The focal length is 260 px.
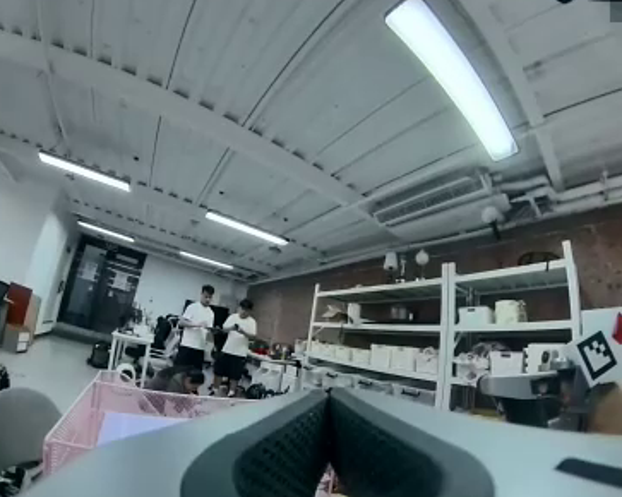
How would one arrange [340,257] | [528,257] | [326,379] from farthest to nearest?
[340,257] > [326,379] > [528,257]

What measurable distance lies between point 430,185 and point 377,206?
684mm

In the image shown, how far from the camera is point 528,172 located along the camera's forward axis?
76.30 inches

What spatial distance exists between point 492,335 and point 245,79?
2910 mm

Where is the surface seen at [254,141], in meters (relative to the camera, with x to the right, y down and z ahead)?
(-0.510, -0.964, 2.239)

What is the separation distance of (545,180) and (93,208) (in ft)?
21.58

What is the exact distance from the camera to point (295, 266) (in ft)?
17.42

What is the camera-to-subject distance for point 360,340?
3.33m

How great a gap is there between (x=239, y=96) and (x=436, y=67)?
147.6cm

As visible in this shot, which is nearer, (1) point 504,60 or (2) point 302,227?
(1) point 504,60

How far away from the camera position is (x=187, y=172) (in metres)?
2.98

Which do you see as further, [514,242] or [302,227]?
[302,227]

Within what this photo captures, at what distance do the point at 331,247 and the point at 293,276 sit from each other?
1211 mm

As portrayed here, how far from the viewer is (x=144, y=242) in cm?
459.7

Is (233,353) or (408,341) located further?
(233,353)

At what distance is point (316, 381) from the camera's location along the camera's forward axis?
2.76m

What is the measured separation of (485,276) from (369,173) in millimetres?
1478

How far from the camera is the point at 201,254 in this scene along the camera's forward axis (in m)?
5.09

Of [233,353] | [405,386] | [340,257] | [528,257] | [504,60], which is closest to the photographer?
[504,60]

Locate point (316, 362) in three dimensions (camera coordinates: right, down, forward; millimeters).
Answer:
(57, 1508, 3214)

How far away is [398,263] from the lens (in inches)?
105.75

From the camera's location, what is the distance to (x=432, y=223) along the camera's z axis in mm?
2601

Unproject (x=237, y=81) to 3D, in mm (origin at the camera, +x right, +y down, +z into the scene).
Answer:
(-558, -1256, 1753)
